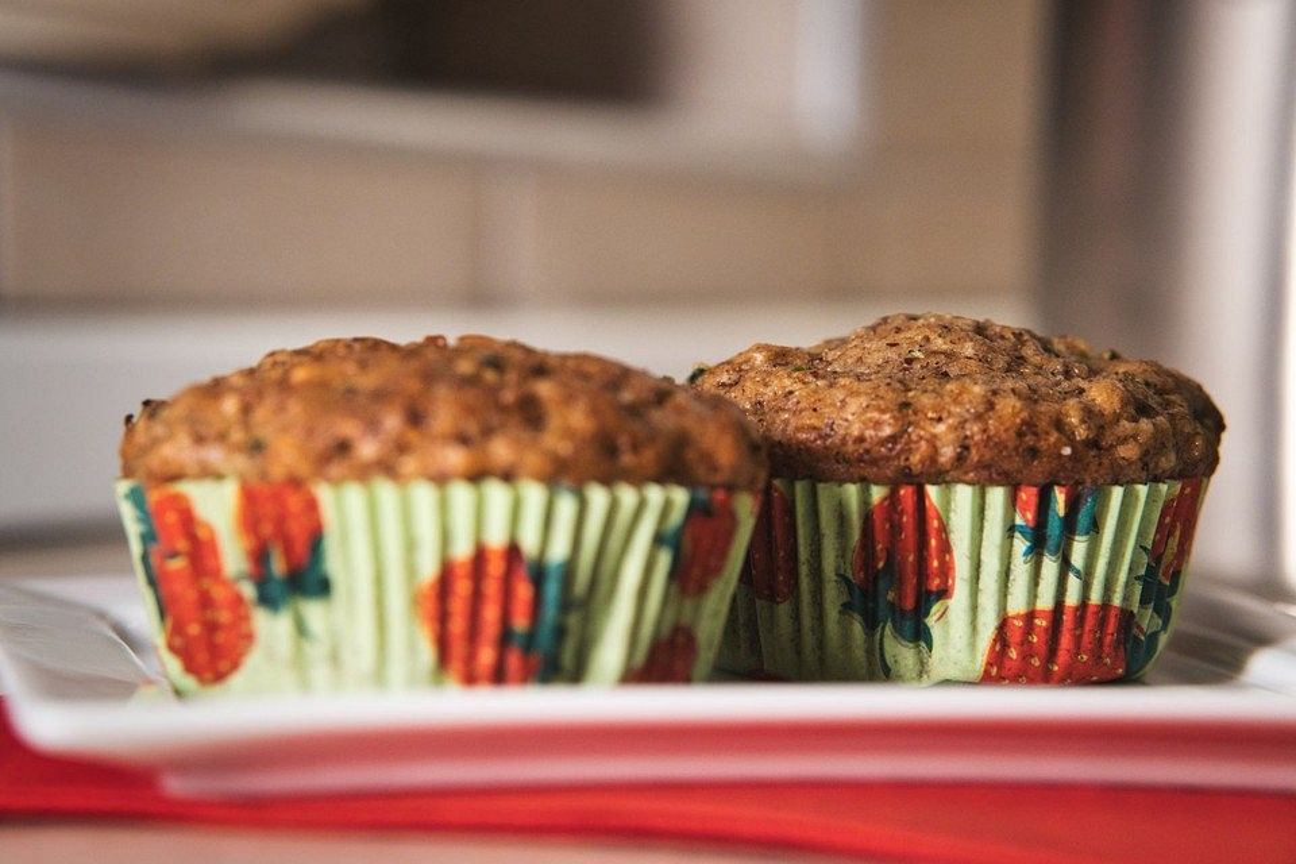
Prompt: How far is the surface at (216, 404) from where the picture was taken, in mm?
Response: 261 mm.

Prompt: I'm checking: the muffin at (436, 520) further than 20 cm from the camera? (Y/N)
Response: Y.

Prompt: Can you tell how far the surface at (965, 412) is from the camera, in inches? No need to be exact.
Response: 11 in.

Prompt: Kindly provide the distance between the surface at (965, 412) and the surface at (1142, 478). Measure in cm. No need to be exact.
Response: 3 cm.

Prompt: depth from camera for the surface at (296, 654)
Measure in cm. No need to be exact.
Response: 26 cm.

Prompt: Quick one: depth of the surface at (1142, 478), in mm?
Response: 299 mm.

